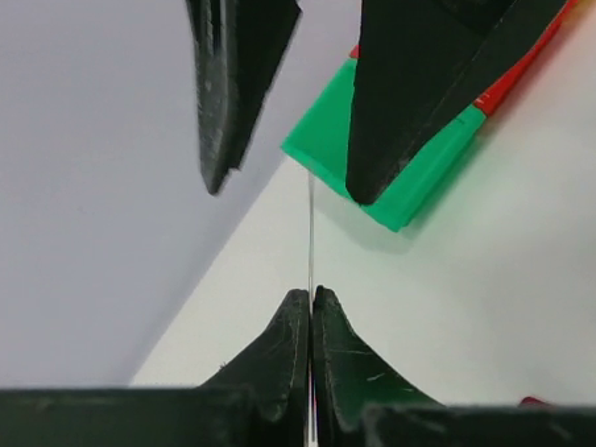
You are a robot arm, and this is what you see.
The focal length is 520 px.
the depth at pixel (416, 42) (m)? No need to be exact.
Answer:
0.14 meters
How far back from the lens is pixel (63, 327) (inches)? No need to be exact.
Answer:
27 inches
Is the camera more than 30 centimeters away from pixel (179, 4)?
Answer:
yes
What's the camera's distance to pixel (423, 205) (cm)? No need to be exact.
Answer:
44 centimeters
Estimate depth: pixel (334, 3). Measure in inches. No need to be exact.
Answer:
29 inches
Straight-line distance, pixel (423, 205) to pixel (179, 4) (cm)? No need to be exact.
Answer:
42 centimeters
